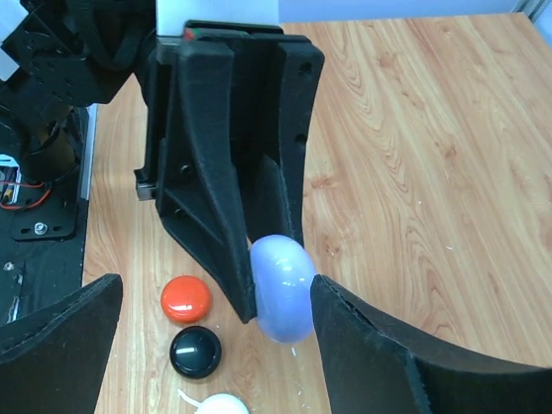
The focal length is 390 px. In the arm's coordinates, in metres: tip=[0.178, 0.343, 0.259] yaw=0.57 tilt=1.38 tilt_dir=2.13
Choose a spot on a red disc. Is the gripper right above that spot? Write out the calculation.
Red disc: pixel (185, 300)
Spot straight below the gripper: (212, 383)
Gap right in the picture ≈ -0.029 m
Gap up in the picture ≈ 0.074 m
Picture right, in the arm's axes = (cos(yaw), sin(yaw)) = (cos(0.57), sin(0.57)) = (0.842, 0.540)
Picture up, in the arm's axes = (-sin(yaw), cos(yaw)) = (-0.540, 0.842)
Move = gap right * picture right + gap up * picture up = -0.029 * (0.842, 0.540) + 0.074 * (-0.540, 0.842) = (-0.064, 0.047) m
New position = tip + move = (0.178, 0.343) + (-0.064, 0.047) = (0.114, 0.390) m
Length of the move = sqrt((-0.064)^2 + 0.047^2) = 0.079 m
Lined up (within 0.02 m)? 0.079 >= 0.02, so no
